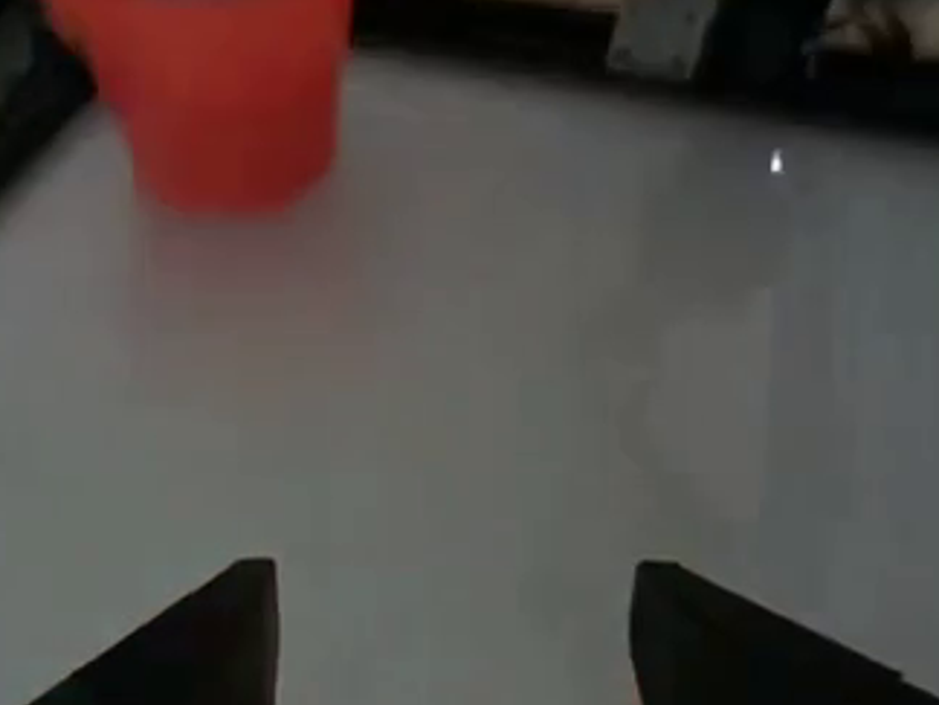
Per the wrist feed, pointing the jaws at the large orange plastic bucket near (218, 56) needs a move up.
For alignment with the large orange plastic bucket near (218, 56), the direction of travel is left.
Measured from the camera, the large orange plastic bucket near (218, 56) is 40.0 centimeters away.
